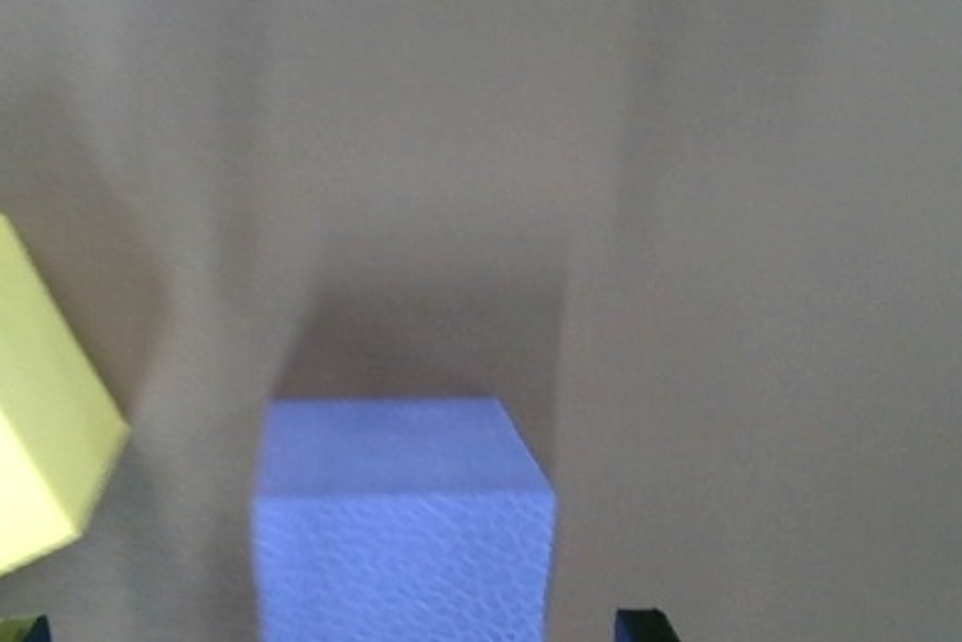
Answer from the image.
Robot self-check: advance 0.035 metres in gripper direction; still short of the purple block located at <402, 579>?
no

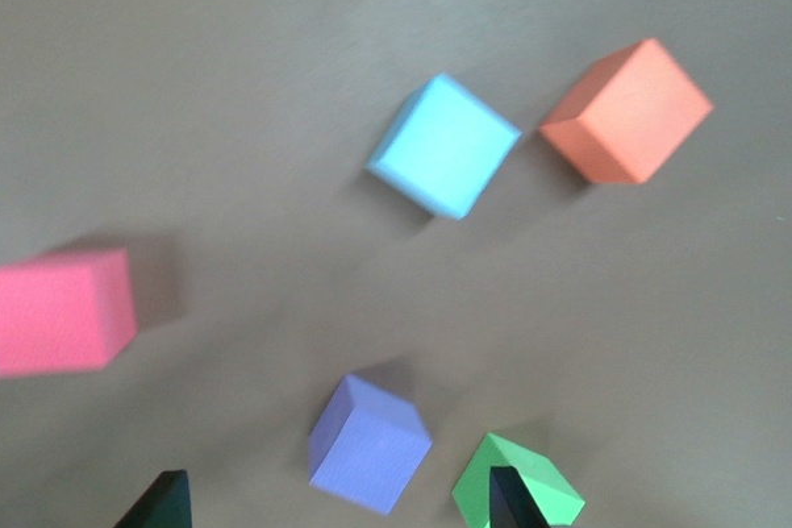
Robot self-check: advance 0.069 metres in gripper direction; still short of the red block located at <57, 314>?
yes

